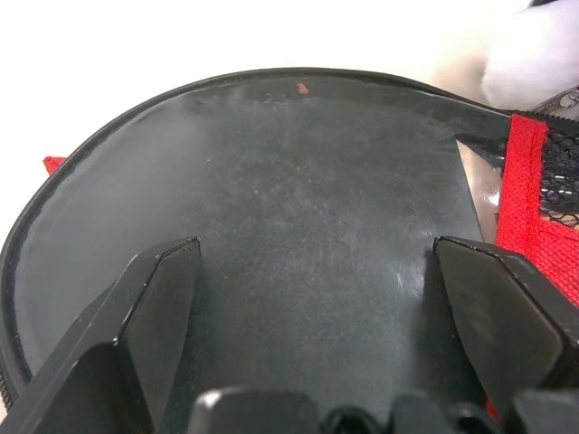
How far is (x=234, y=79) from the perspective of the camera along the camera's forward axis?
178 mm

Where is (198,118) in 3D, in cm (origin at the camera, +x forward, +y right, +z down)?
(16.0, -4.1, -4.5)

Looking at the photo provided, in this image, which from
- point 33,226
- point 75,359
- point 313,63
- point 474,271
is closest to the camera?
point 75,359

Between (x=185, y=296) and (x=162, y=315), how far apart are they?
0.019m

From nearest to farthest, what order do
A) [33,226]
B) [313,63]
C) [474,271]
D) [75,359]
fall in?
[75,359], [474,271], [33,226], [313,63]

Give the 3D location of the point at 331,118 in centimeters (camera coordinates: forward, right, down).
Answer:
(15.4, 1.8, -4.4)

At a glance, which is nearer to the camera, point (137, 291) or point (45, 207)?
point (137, 291)

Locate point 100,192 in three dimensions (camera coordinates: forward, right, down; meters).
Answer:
(0.135, -0.072, -0.011)

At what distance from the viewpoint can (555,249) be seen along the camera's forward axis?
9.9 centimetres

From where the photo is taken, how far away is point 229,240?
12.1 cm

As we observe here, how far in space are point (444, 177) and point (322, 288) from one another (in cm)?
6.4

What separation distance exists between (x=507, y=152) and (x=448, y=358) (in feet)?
0.253

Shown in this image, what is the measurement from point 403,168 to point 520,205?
41mm

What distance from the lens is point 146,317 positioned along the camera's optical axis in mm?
67

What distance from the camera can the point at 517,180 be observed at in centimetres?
11.5

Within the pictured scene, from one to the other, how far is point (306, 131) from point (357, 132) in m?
0.021

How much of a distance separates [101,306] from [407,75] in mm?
184

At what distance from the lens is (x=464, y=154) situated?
137 mm

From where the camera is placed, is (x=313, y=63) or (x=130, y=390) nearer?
(x=130, y=390)

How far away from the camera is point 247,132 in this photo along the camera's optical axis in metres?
0.154

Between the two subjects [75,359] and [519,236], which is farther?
[519,236]

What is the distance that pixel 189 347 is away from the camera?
9.8cm

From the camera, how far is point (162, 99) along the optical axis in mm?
168
